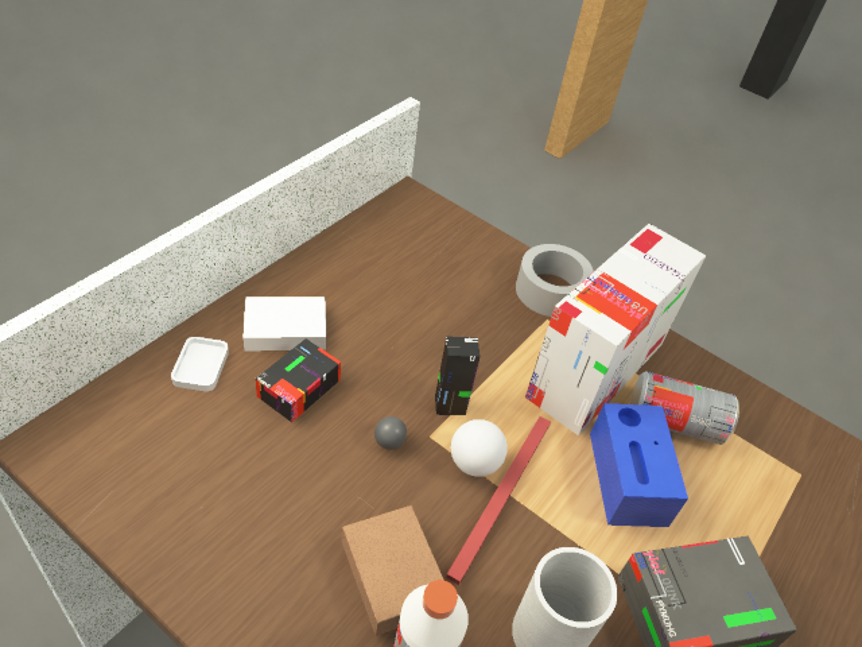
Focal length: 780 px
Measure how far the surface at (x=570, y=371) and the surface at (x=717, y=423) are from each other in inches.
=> 7.9
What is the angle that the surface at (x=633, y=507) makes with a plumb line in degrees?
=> 0
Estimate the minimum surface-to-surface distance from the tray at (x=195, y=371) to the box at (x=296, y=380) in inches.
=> 2.1
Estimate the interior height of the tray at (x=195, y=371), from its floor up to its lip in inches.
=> 0.4
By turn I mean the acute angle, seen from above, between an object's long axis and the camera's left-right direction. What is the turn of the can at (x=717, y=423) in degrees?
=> 15
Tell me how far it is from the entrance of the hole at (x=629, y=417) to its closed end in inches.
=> 0.6
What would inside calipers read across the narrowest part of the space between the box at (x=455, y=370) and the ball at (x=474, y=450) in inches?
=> 1.5
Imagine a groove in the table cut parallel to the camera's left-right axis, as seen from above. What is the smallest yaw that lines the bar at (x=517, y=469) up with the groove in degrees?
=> 61
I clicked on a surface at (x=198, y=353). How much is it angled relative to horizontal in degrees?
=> 0
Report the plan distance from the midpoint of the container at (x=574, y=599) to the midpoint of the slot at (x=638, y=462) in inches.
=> 8.1
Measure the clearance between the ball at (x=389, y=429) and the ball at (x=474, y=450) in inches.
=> 2.1
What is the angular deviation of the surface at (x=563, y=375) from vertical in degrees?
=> 0
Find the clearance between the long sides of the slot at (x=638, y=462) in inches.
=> 0.6
